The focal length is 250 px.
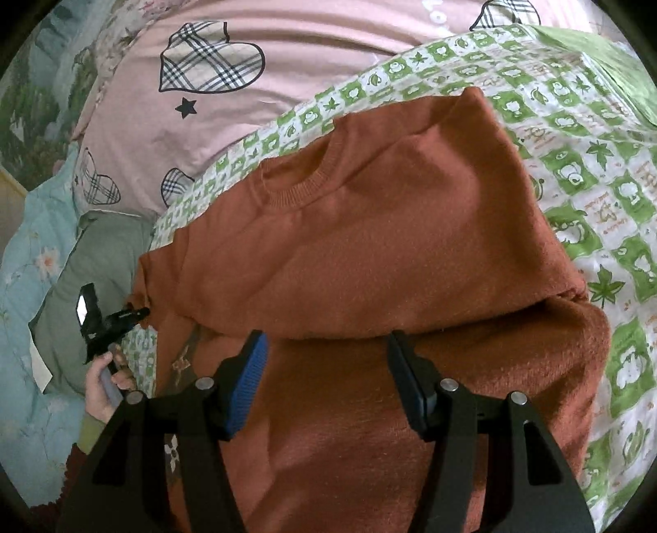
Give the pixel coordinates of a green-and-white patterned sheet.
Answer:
(616,229)

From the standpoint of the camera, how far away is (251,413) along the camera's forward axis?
193mm

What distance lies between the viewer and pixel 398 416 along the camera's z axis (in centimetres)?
11.5

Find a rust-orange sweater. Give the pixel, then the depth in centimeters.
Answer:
(369,229), 20.2 centimeters

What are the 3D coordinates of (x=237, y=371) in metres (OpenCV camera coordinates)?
(-0.033, 0.038, 0.085)

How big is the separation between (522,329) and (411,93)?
0.282 metres

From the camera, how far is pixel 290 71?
328mm

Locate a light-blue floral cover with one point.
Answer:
(29,287)

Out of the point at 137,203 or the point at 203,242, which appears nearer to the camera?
the point at 203,242

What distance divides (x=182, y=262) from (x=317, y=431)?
14.26 inches

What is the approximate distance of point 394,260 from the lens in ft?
0.572

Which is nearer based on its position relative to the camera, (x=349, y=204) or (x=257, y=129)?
(x=349, y=204)

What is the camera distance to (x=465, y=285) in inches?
4.97

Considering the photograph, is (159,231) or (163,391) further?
(159,231)

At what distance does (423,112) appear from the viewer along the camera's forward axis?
203 millimetres

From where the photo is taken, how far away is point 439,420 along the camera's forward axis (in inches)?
2.48

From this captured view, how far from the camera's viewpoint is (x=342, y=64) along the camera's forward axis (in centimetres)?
31.9

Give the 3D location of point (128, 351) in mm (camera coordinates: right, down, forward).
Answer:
(-450, 187, 423)

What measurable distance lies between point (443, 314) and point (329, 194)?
180 millimetres

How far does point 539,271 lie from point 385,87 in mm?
324
